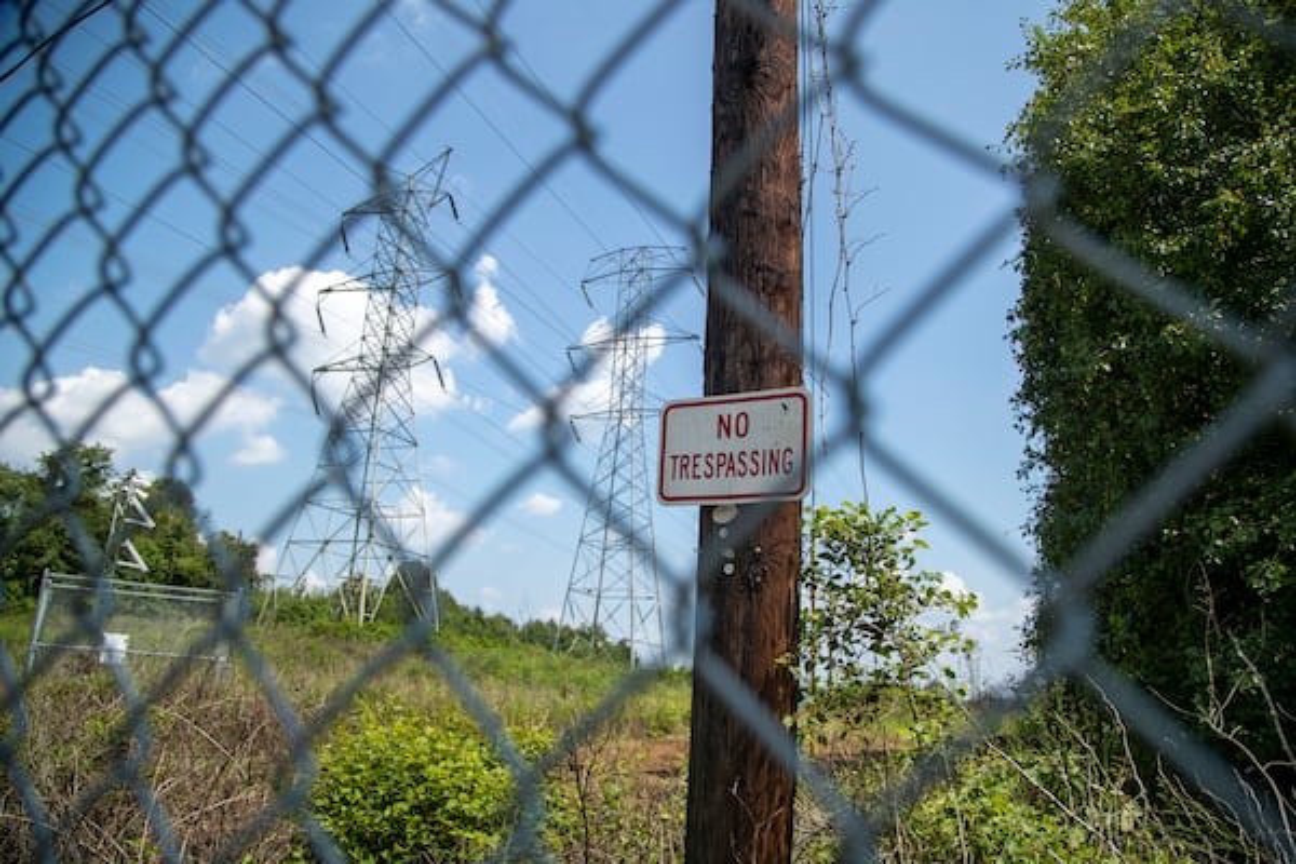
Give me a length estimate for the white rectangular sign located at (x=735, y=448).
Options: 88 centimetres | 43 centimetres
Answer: 43 centimetres
